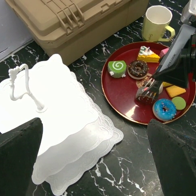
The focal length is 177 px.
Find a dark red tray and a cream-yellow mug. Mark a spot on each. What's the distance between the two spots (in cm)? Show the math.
Dark red tray: at (123, 90), depth ≈ 58.0 cm
Cream-yellow mug: at (156, 22), depth ≈ 59.3 cm
Difference in the image plane ≈ 25.5 cm
Depth difference = 59.3 - 58.0 = 1.3 cm
Total distance = sqrt(difference in the image plane^2 + depth difference^2) = sqrt(25.5^2 + 1.3^2) = 25.5 cm
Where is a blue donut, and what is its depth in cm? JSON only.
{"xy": [164, 109], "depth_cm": 53.2}
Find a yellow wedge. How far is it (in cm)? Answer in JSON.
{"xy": [148, 55], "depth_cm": 58.8}
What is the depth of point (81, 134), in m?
0.400
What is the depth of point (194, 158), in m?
0.078
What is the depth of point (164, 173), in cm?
11.1
